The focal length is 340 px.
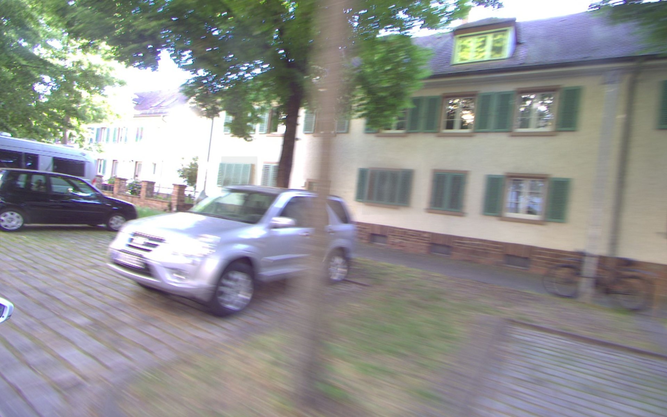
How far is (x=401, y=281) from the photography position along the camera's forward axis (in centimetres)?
710

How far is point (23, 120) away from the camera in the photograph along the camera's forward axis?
402 inches

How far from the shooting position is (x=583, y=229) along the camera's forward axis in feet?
34.4

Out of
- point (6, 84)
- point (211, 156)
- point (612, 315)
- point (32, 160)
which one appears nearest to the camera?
point (612, 315)

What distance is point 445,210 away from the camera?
12558mm

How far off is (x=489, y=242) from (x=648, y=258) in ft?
13.5

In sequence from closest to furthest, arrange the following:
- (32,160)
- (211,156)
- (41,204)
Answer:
(41,204)
(32,160)
(211,156)

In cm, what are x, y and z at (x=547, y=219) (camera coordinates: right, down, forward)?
(676, 4, 1091)

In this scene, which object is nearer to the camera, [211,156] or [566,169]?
[566,169]

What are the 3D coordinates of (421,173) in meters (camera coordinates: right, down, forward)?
(3.33, -1.62, 13.13)

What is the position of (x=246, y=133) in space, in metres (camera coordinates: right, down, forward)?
(-3.21, -2.95, 12.48)

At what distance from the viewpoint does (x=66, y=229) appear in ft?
30.2

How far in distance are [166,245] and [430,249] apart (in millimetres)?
10664

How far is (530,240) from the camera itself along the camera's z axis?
11.2 m

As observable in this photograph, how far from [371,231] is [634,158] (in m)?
8.57

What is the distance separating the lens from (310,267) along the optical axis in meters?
5.61

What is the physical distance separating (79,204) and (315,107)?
9545 millimetres

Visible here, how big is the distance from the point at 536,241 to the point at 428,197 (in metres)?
3.82

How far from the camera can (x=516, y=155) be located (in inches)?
454

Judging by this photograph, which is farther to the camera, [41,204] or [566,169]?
[566,169]

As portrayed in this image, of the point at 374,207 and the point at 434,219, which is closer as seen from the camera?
the point at 434,219

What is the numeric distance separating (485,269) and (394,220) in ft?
13.5

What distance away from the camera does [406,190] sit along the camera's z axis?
13307 millimetres
